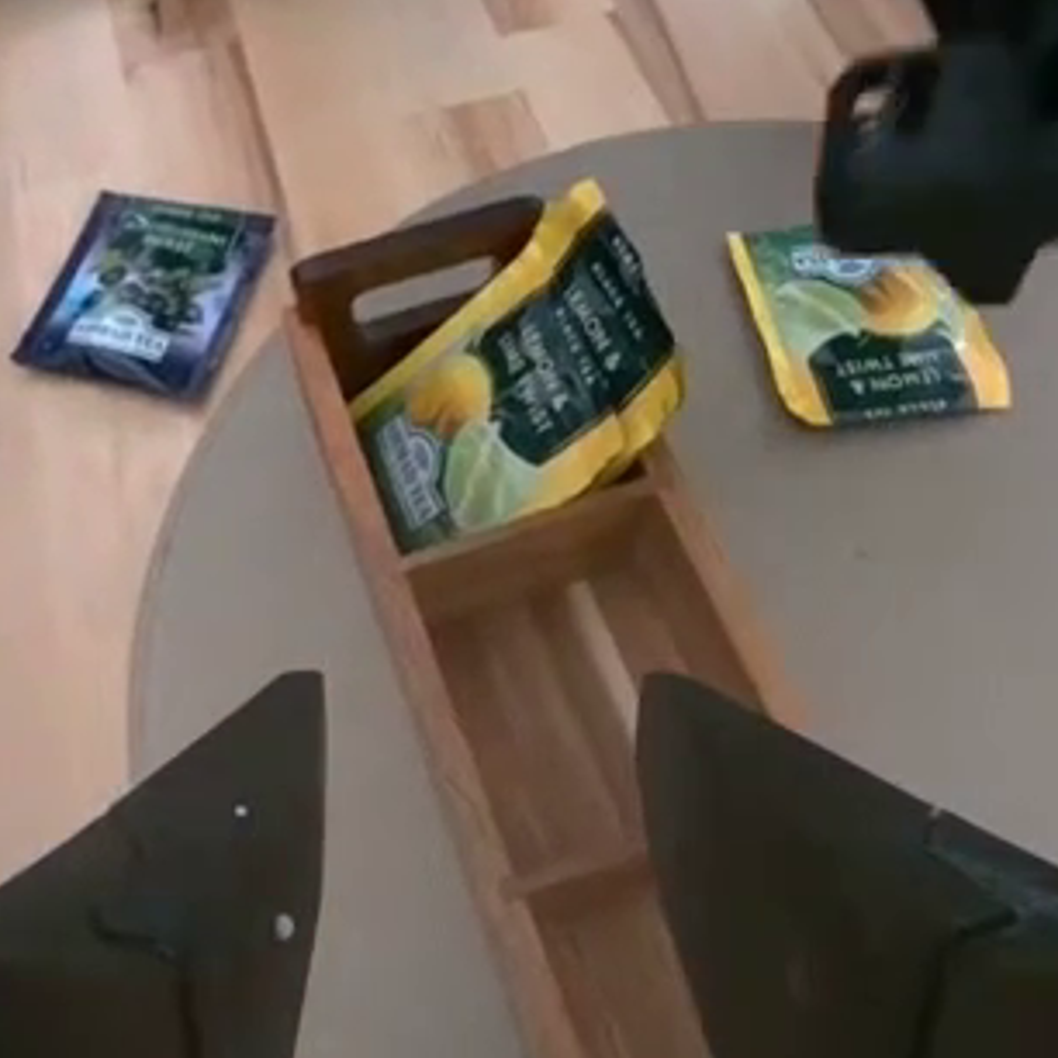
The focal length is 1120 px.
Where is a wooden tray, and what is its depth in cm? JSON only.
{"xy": [541, 610], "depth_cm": 29.9}
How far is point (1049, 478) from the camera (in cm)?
31.4
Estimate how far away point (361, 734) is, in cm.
29.5
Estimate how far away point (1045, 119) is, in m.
0.198
